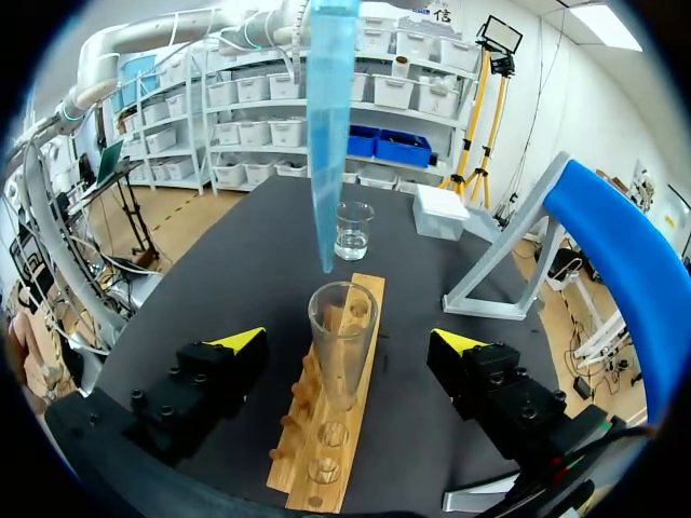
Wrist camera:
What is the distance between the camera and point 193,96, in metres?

roughly 1.62 meters

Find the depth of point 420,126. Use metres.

roughly 1.87 meters

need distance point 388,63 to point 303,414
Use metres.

roughly 2.14 meters

